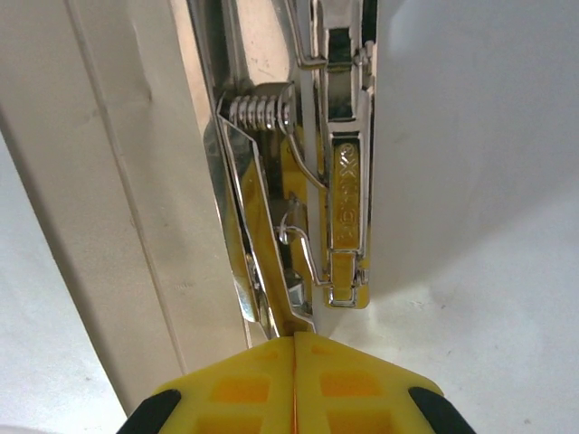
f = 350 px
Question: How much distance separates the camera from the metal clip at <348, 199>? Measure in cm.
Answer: 7

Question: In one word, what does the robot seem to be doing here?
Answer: grasping

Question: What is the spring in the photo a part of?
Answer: the shiny metal mechanism

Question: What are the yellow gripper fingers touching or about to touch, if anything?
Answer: the end of a metal lever

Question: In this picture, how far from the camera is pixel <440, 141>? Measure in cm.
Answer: 7

